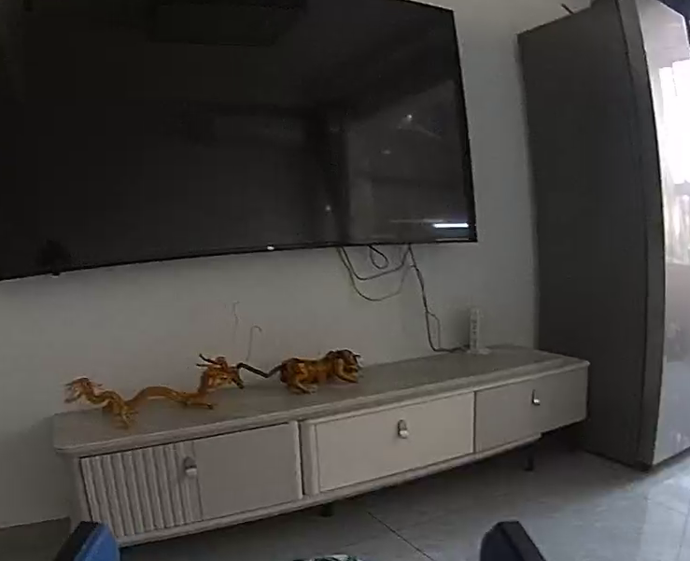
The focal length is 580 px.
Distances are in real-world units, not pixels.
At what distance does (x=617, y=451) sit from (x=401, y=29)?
1706mm

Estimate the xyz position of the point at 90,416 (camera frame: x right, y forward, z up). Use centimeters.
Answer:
(-68.6, 140.5, -35.3)

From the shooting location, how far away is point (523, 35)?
2.200 m

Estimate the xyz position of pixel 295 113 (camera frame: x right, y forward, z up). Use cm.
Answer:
(-14.3, 170.6, 51.5)

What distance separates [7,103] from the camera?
1.302 meters

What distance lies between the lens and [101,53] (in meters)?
1.424

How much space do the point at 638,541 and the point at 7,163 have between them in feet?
6.636

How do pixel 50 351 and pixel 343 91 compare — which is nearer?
pixel 50 351

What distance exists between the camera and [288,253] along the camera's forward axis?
5.774 feet

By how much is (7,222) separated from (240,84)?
2.520ft

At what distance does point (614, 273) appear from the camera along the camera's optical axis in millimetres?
1933

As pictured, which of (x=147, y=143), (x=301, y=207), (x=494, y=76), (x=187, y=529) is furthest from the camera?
(x=494, y=76)

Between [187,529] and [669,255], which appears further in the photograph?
[669,255]

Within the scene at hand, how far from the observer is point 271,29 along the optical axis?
1.662m

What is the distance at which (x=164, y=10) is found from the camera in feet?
4.937

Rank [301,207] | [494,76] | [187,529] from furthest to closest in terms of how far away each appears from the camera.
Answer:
[494,76] > [301,207] > [187,529]

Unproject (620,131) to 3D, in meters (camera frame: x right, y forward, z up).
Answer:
(0.978, 1.841, 0.561)

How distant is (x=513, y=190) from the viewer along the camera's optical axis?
2.225m

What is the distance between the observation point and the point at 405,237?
1907mm

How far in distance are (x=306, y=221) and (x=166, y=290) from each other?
0.467 m

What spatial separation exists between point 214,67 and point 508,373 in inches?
52.60

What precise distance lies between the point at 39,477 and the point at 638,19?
2441 millimetres
